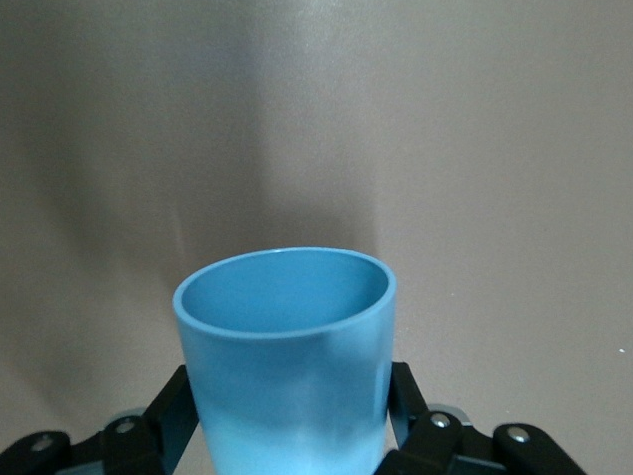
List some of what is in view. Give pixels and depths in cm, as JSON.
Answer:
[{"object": "cup", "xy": [289, 347], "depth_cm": 10.9}]

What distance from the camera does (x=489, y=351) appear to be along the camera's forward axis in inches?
8.05

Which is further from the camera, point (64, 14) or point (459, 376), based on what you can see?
point (459, 376)

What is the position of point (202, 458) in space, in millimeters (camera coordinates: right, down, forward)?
(-57, 111, 193)

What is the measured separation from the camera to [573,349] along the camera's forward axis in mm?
210

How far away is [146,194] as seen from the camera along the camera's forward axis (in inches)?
7.03

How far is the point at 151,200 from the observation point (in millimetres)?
179

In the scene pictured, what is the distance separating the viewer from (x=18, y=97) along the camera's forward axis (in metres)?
0.169

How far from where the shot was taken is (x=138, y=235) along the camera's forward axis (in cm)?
18.0

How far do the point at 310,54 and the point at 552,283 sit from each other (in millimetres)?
172

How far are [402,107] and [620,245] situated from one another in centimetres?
14.2

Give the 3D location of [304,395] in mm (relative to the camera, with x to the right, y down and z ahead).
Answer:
(-4, 47, 115)

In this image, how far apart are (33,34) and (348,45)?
138 millimetres

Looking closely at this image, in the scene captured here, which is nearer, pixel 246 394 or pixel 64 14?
pixel 246 394

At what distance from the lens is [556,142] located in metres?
0.197

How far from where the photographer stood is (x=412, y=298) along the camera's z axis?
19.7 cm

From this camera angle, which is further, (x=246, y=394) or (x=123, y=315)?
(x=123, y=315)

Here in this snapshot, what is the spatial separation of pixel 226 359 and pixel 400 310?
4.27 inches
